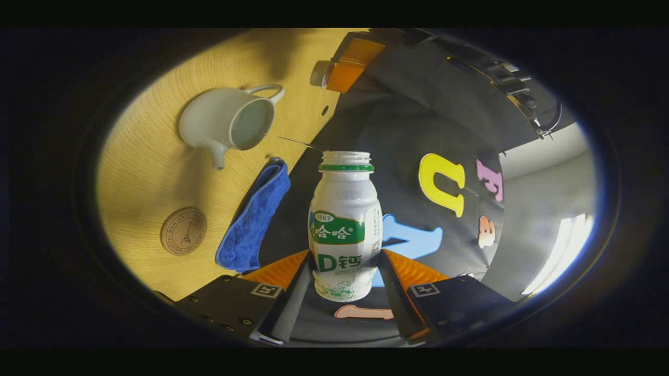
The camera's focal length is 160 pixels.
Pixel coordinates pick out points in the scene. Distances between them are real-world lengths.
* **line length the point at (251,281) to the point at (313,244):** 6.2 cm
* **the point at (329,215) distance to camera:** 10.8 cm
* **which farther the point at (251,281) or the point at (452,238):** the point at (452,238)
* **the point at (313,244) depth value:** 12.1 cm
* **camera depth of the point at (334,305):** 41.1 cm
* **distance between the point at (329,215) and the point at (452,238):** 72.5 cm
